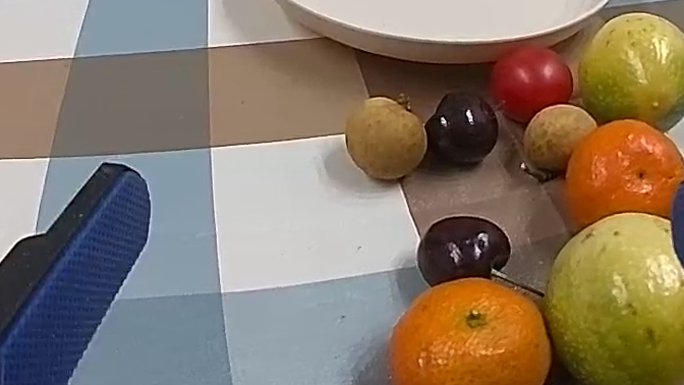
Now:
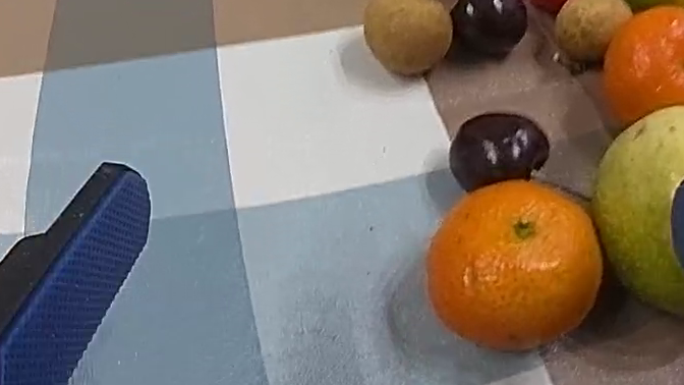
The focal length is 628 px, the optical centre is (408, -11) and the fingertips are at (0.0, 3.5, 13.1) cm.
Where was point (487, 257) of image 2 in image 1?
[439, 343]
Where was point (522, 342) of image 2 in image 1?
out of view
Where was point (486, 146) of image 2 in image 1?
[449, 246]
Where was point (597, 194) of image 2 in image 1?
[549, 291]
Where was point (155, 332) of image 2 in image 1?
out of view
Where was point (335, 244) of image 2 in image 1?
[309, 329]
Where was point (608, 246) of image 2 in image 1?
[555, 339]
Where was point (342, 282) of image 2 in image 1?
[313, 363]
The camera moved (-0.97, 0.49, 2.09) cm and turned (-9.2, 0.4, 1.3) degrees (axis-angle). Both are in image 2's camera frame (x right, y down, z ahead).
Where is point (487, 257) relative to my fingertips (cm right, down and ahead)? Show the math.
Same point in image 1: (439, 343)
Lens distortion: large, but it mostly cancels out here
Without the rotation = (439, 343) rotated by (9.2, -0.4, -1.3) degrees = (439, 219)
Disparity in x = 439 − 487 = -48 px
Pixels from centre = 439 − 408 = 31 px
Depth = (focal length × move right − pixels from centre × move ahead) / disparity = (628 × (-0.97) − 31 × 2.09) / (-48) = (-609.16 − 64.79) / (-48) = -673.95 / (-48) = 14.0 cm
Right of the camera ≈ 1.9 cm
Down from the camera ≈ 6.4 cm
Offset = (right, down, depth) − fingertips = (1.9, 6.4, 14.0) − (0.0, 3.5, 13.1) = (1.9, 2.9, 0.9) cm
If I closed now, would that point be between the fingertips? no
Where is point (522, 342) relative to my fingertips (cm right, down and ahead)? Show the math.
Same point in image 1: out of view, so can't triangulate
Depth by eye ≈ 13.8 cm
Right of the camera ≈ 2.9 cm
Down from the camera ≈ 8.9 cm
Offset = (right, down, depth) − fingertips = (2.9, 8.9, 13.8) − (0.0, 3.5, 13.1) = (2.9, 5.4, 0.7) cm
If I closed now, would that point be between the fingertips? no
